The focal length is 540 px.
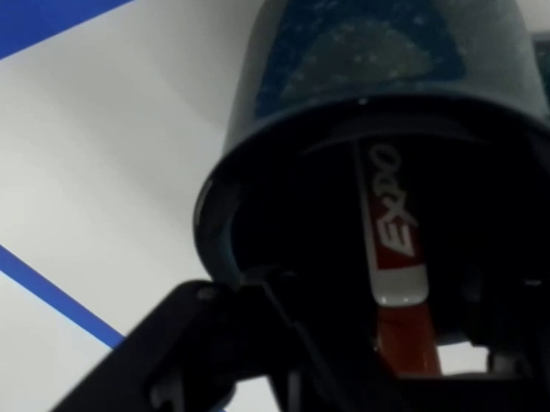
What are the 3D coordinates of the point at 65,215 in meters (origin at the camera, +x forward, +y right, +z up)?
(0.284, -0.110, -0.005)

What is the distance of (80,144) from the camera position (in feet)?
0.786

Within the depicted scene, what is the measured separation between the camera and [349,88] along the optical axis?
9.6cm

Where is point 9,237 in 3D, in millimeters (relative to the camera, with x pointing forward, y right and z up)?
(307, -150, -18)

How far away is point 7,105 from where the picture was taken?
0.227 metres

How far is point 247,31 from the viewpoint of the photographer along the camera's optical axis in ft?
0.612

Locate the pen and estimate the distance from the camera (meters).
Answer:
[394, 229], 0.146 meters

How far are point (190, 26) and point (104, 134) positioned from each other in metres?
0.071

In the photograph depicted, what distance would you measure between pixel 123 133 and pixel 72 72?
33mm

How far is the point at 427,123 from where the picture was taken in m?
0.095

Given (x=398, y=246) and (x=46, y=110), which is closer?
(x=398, y=246)

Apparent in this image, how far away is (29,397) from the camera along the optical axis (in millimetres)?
513

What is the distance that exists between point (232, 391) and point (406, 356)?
0.048m

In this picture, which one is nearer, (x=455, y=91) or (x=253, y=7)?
(x=455, y=91)

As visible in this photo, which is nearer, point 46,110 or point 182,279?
point 46,110

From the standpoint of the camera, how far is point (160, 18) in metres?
0.186

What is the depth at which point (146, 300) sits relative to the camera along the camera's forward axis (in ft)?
1.136

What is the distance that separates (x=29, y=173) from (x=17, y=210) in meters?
0.036
